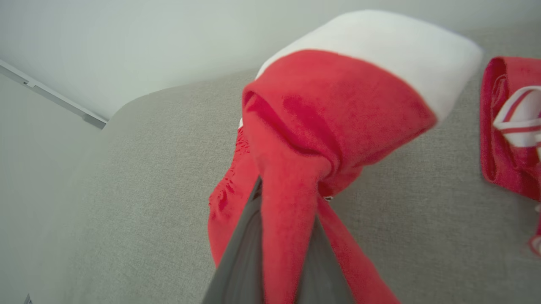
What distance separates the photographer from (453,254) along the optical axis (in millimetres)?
133

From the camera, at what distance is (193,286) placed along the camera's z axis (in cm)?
20.4

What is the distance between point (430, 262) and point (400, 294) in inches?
1.15

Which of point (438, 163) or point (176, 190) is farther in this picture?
point (176, 190)

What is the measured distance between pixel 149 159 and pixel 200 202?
153 mm

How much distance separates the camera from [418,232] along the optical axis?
14.6cm

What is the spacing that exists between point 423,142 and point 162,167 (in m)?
0.32

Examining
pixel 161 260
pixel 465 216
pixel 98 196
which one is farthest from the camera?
pixel 98 196

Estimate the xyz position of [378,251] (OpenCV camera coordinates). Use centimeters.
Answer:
(8.1, 7.5, 15.2)

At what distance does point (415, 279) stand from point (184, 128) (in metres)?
0.33

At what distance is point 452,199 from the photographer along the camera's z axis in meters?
0.14

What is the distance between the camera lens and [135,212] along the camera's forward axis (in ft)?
0.96

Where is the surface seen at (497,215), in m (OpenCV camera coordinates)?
(0.152, 0.044, 0.131)

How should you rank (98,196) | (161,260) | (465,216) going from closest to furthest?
(465,216)
(161,260)
(98,196)

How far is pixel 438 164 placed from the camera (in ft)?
0.52

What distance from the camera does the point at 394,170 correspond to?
0.17 metres

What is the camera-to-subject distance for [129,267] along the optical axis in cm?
25.5

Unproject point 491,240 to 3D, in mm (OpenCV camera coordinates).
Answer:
(144, 59, 127)

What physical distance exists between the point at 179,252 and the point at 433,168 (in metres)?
0.26

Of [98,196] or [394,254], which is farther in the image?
[98,196]

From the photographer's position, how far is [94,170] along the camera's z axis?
0.42m

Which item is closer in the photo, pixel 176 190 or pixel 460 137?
pixel 460 137

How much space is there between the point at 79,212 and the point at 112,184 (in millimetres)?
95
